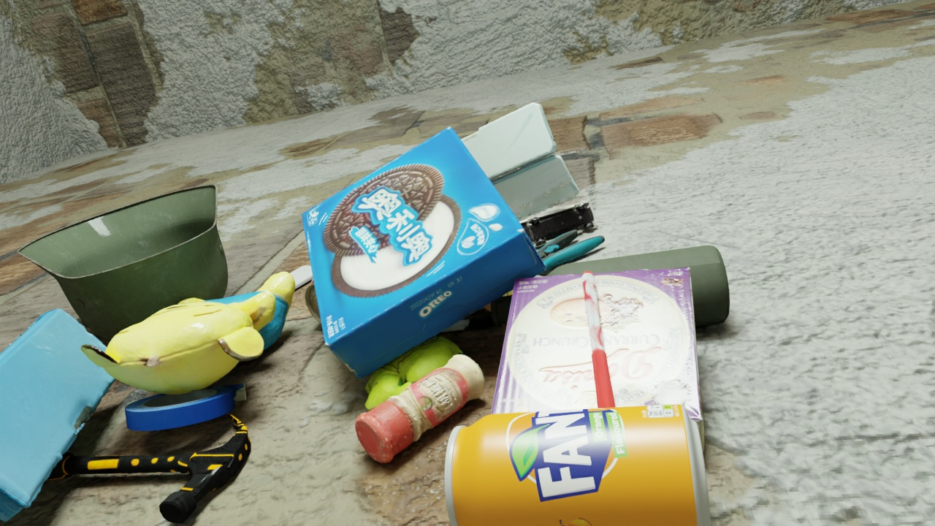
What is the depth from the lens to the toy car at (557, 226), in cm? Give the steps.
Edge pixels: (526, 232), (593, 211)
Real size across the view ≈ 9.1 cm
Size in the image = sqrt((593 - 526)^2 + (232 - 211)^2) = 70 px
Focal length ≈ 670 px
Depth = focal length * real size / size in the image = 670 * 9.1 / 70 = 87.1 cm
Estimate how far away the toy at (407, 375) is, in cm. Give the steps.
Edge pixels: (365, 402), (458, 346)
Real size across the view ≈ 9.7 cm
Size in the image = sqrt((458 - 365)^2 + (402 - 346)^2) = 109 px
Depth = focal length * real size / size in the image = 670 * 9.7 / 109 = 59.6 cm
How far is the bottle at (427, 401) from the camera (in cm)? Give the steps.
Edge pixels: (363, 448), (478, 364)
Real size across the view ≈ 11.3 cm
Size in the image = sqrt((478 - 363)^2 + (448 - 364)^2) = 142 px
Depth = focal length * real size / size in the image = 670 * 11.3 / 142 = 53.3 cm
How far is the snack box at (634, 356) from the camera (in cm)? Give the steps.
Edge pixels: (497, 371), (698, 371)
Real size across the view ≈ 15.3 cm
Size in the image = 698 - 497 = 201 px
Depth = focal length * real size / size in the image = 670 * 15.3 / 201 = 51.0 cm
